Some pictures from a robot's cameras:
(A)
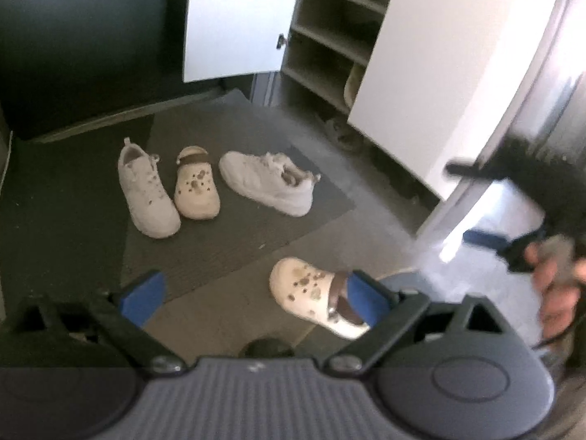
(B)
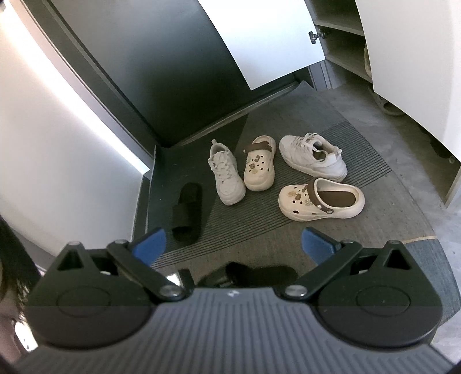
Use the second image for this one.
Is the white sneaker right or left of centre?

Right

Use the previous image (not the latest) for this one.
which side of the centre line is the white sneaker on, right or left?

Left

